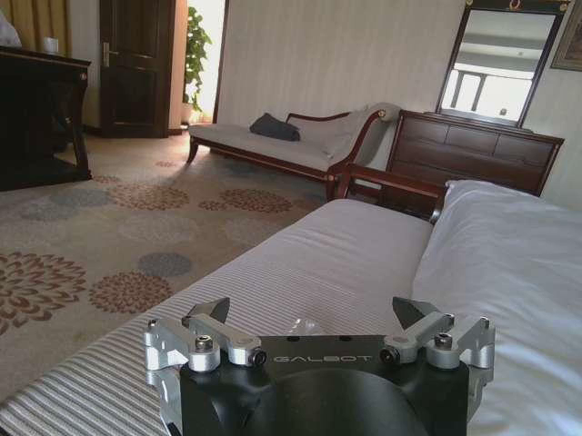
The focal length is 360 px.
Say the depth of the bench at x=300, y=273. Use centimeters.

Maybe 86.0 centimeters.

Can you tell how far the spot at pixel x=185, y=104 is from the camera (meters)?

It's roughly 5.110 meters from the lens.

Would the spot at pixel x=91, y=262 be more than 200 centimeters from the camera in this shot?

no

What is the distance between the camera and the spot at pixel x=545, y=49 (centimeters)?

276.1 centimeters, roughly.

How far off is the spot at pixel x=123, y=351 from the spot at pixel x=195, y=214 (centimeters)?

Best guess: 182.4 centimeters.

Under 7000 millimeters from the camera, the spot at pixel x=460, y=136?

yes

